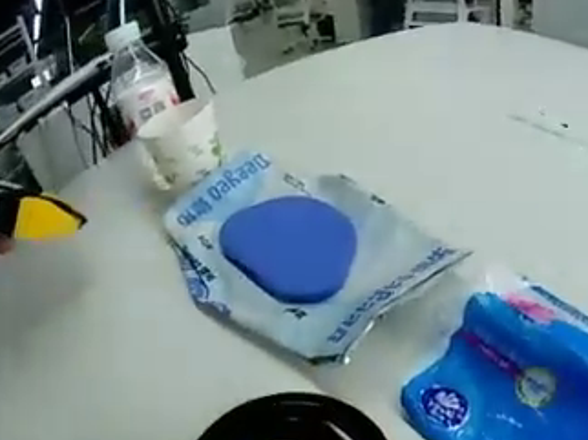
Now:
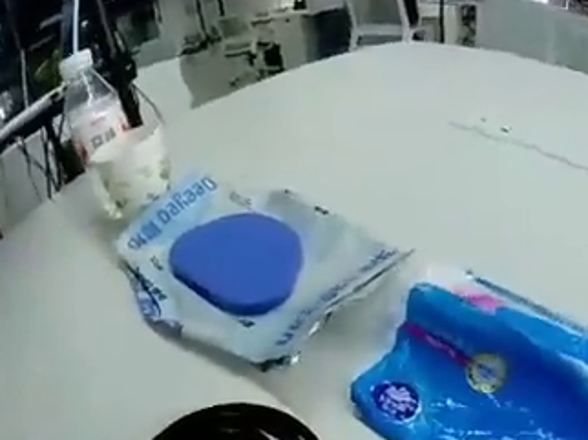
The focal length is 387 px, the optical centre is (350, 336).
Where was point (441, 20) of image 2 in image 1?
[497, 2]
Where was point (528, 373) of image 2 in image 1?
[576, 390]
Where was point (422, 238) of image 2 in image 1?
[480, 236]
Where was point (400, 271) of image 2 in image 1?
[457, 271]
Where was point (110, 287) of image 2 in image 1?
[157, 263]
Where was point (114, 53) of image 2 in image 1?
[162, 23]
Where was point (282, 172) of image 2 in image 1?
[334, 152]
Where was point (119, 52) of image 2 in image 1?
[168, 22]
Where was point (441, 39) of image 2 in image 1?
[497, 21]
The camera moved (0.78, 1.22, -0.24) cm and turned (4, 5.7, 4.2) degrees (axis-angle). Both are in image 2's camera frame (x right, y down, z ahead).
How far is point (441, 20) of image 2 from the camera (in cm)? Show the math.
Same point in image 1: (497, 2)
Lens distortion: too large to triangulate
Depth by eye ≈ 261.3 cm
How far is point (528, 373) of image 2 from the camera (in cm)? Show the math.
Same point in image 1: (576, 390)
Lens distortion: too large to triangulate
Depth by eye ≈ 15.9 cm
